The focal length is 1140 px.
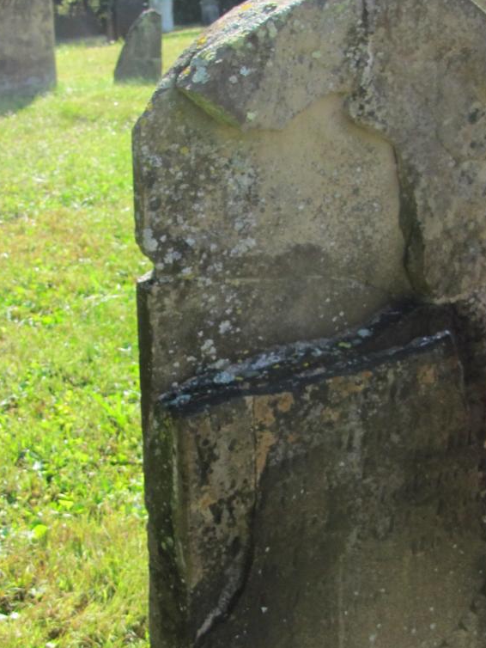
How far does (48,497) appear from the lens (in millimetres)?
4319

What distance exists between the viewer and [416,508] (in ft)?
8.76

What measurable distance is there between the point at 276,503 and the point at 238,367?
301 mm

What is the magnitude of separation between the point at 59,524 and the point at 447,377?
1.92 meters

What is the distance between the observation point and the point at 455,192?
2643mm

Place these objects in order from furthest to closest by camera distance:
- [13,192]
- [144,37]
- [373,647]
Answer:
[144,37]
[13,192]
[373,647]

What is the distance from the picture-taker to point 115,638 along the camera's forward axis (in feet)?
11.5

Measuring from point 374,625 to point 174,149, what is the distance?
122 centimetres

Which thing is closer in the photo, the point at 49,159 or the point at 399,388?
the point at 399,388

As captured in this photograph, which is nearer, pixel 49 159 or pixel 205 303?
pixel 205 303

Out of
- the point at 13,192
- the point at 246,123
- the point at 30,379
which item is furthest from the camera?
the point at 13,192

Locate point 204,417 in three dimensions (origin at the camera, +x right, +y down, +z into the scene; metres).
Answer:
(-0.08, 0.19, 2.27)

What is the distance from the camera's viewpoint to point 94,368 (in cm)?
542

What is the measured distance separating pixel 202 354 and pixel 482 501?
0.89 m

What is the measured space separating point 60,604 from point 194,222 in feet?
5.94

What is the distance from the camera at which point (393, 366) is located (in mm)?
2526

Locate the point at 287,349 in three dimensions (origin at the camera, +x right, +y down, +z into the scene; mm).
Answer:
(97, 56, 2504)

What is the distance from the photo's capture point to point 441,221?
2.64 metres

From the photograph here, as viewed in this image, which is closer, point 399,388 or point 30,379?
point 399,388

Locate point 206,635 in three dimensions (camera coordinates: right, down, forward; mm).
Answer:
(-77, 656, 2382)

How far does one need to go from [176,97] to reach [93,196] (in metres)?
6.27

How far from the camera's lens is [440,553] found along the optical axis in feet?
9.05

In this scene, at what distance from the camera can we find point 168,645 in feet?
8.08
